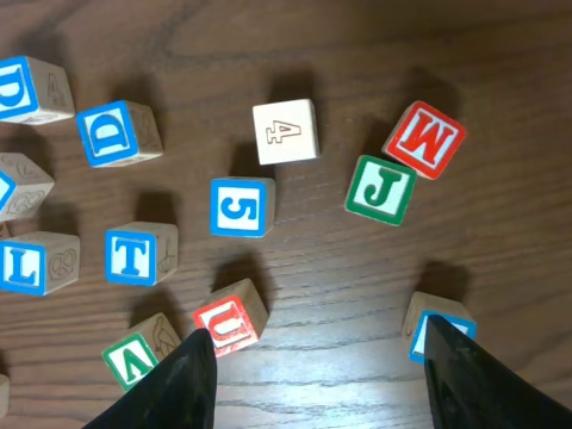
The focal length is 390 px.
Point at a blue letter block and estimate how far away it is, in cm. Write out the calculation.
Pixel: (242, 213)
Endpoints: (242, 178), (242, 236)
Span in pixels = 236 - 178 = 58 px
Actual span: about 3.1 cm
Depth = focal length * actual span / span in pixels = 390 * 3.1 / 58 = 20.8 cm
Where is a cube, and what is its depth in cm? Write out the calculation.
Pixel: (24, 84)
Endpoints: (18, 57), (34, 125)
Span in pixels = sqrt((34 - 18)^2 + (125 - 57)^2) = 70 px
Actual span: about 3.8 cm
Depth = focal length * actual span / span in pixels = 390 * 3.8 / 70 = 21.2 cm
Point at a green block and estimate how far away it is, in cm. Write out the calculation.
Pixel: (381, 186)
Endpoints: (371, 218), (390, 162)
Span in pixels = sqrt((390 - 371)^2 + (218 - 162)^2) = 59 px
Actual span: about 3.0 cm
Depth = focal length * actual span / span in pixels = 390 * 3.0 / 59 = 19.8 cm
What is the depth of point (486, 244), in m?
0.226
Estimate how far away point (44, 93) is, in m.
0.214
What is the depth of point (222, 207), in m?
0.206
